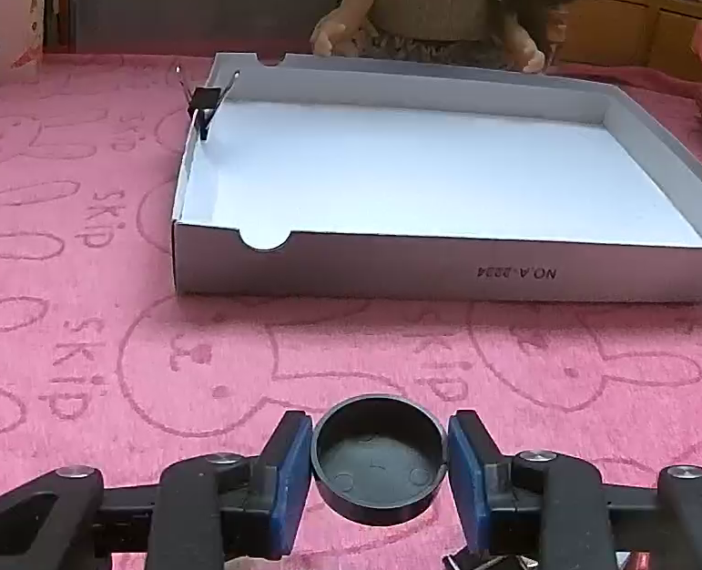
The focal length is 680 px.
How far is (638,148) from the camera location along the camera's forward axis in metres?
0.450

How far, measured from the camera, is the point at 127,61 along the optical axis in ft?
1.687

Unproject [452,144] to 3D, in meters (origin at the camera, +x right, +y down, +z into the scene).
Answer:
(0.066, -0.092, 0.437)

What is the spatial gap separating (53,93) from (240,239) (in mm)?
288

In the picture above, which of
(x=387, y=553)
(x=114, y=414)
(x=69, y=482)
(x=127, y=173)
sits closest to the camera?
(x=69, y=482)

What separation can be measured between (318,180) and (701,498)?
31.3 centimetres

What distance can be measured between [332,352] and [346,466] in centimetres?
11.4

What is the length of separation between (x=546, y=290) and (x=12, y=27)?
43.3 cm

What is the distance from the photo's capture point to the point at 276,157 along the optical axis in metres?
0.391

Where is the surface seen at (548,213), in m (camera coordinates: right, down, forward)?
(0.113, -0.041, 0.378)

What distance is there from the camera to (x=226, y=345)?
267mm

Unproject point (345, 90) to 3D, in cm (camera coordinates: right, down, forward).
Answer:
(-0.5, -13.7, 46.8)

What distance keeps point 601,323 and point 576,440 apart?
0.259 ft

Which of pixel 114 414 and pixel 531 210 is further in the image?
pixel 531 210

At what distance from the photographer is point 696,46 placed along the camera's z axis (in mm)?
496

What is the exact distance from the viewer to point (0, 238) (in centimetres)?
30.9

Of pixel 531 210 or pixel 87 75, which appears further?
pixel 87 75

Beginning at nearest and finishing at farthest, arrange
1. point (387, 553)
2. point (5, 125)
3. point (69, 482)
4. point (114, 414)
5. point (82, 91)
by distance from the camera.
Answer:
point (69, 482) → point (387, 553) → point (114, 414) → point (5, 125) → point (82, 91)

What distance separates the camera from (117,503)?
96 mm

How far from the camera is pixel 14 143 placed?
0.392m

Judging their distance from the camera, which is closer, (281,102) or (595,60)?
(281,102)

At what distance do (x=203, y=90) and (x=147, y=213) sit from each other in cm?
9.1

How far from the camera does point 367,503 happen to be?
0.141 metres
